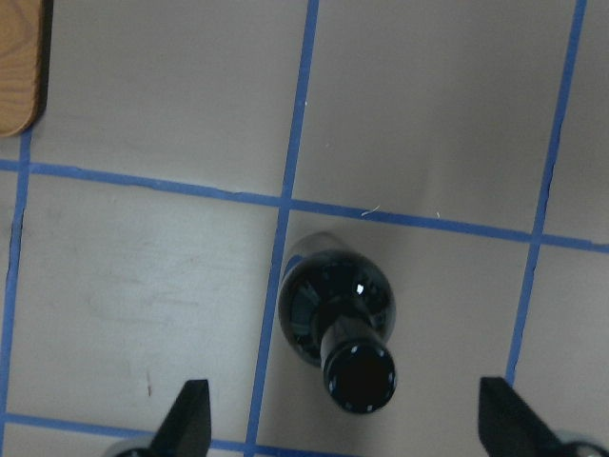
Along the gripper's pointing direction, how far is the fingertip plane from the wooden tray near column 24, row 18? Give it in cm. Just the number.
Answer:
25.3
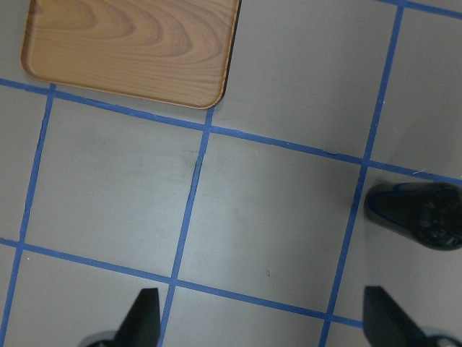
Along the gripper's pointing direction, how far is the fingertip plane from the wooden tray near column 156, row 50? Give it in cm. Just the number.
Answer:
36.2
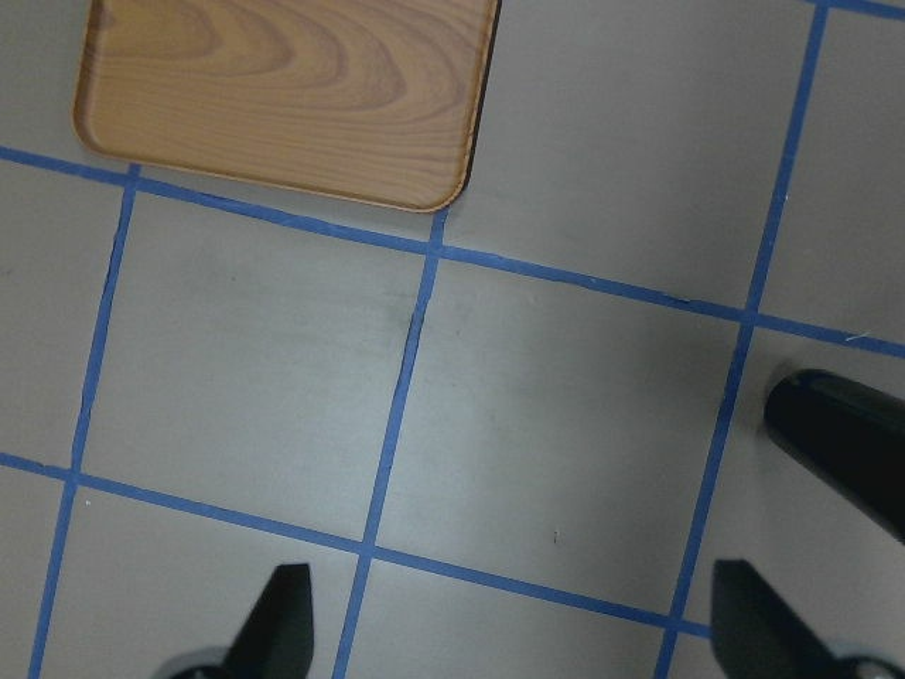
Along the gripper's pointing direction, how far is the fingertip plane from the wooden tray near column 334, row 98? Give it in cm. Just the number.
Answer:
36.1
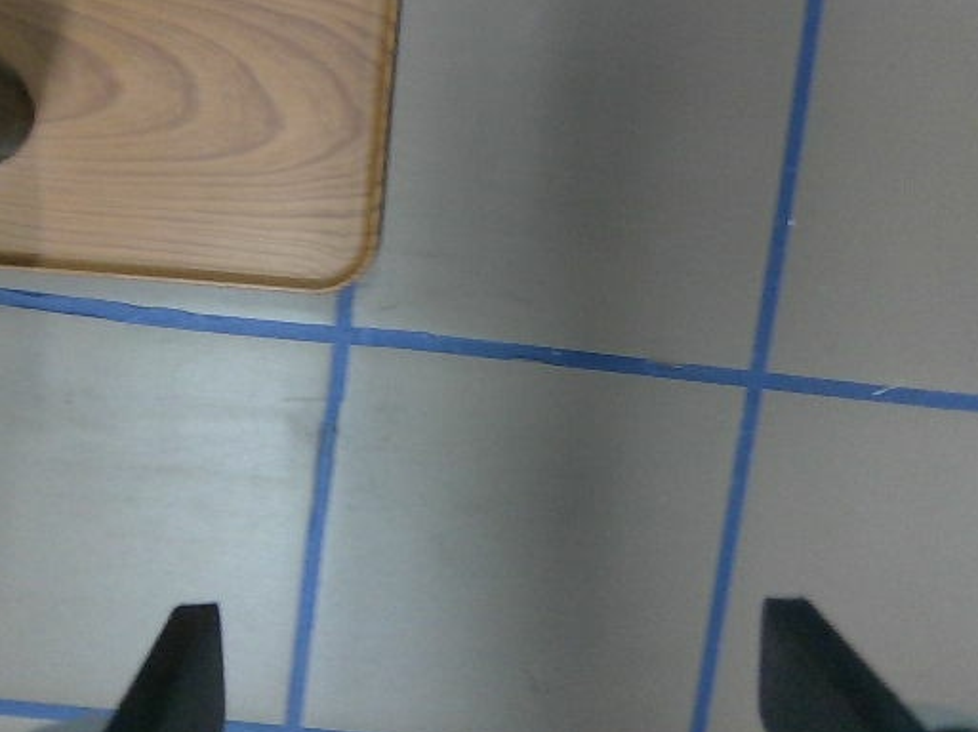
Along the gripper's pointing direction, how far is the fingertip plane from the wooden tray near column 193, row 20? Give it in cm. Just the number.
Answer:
34.3
